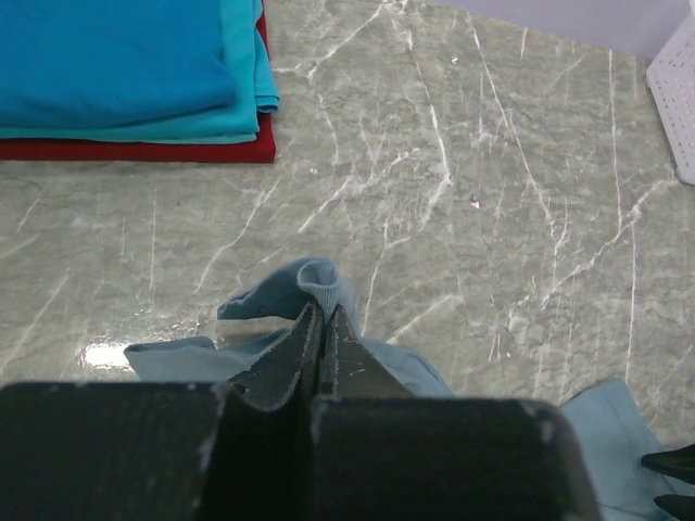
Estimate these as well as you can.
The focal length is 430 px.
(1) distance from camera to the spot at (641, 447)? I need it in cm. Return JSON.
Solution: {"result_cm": 40.8}
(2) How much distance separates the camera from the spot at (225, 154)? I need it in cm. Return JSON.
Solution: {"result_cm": 37.3}
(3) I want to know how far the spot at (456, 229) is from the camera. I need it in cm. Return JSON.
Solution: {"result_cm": 43.4}
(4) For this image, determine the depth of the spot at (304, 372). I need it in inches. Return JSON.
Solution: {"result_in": 3.4}
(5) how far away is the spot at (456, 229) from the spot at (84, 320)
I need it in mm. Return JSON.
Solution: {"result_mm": 339}
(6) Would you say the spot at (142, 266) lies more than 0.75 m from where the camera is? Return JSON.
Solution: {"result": false}
